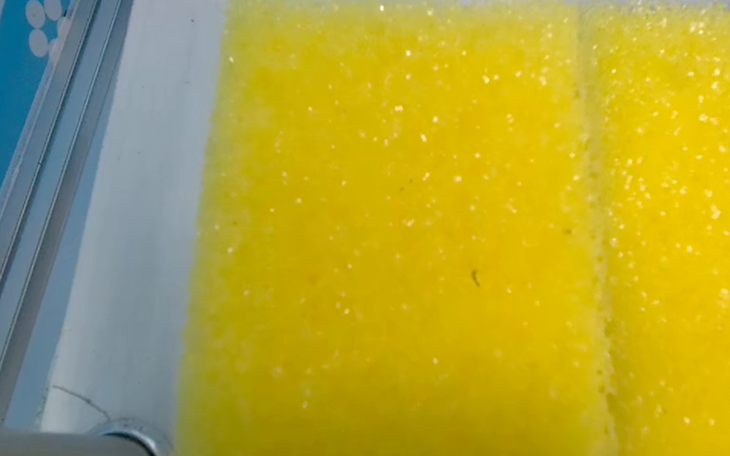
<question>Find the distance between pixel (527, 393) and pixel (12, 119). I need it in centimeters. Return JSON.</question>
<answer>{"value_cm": 30.3}</answer>
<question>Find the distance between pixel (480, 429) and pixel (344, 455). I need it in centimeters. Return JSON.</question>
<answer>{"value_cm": 2.0}</answer>
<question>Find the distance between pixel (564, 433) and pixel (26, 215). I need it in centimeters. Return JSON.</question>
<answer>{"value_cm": 28.6}</answer>
